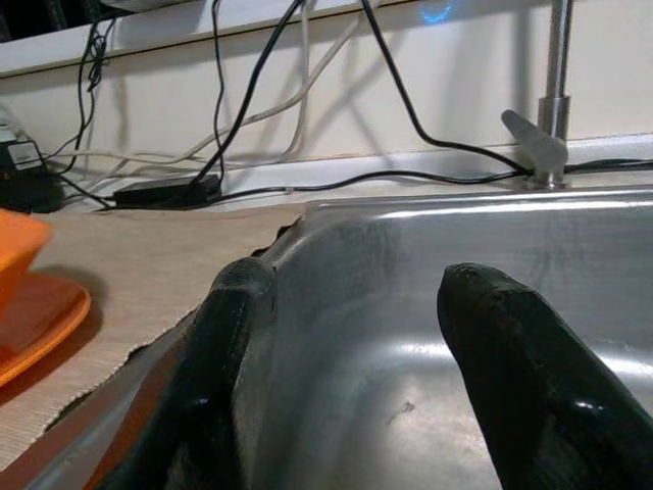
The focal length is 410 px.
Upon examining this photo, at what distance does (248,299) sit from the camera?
0.07 m

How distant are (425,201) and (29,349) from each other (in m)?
0.35

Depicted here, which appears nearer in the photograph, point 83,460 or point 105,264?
point 83,460

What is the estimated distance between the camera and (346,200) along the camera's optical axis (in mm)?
459

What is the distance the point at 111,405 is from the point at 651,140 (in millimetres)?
534

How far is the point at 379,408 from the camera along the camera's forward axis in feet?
1.32

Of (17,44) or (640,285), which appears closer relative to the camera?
(640,285)

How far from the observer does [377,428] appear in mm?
382

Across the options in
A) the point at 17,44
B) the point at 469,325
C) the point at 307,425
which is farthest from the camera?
the point at 17,44

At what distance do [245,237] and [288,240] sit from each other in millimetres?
39

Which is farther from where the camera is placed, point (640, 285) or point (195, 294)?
point (640, 285)

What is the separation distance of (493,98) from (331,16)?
8.05 inches

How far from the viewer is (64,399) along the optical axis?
18.8cm

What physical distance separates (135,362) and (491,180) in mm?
402

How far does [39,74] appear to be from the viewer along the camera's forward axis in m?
0.60

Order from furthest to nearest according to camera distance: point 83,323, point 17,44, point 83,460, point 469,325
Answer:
point 17,44, point 83,323, point 83,460, point 469,325

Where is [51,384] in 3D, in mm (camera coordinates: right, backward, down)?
(-137, -202, 71)

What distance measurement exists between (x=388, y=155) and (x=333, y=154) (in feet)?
0.24

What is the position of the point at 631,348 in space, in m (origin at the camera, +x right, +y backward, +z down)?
(0.301, -0.405, 0.107)

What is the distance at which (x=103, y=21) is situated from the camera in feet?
1.68

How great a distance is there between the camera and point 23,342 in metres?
0.22

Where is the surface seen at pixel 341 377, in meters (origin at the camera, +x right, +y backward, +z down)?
(0.013, -0.407, 0.136)

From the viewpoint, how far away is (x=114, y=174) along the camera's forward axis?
0.62 metres
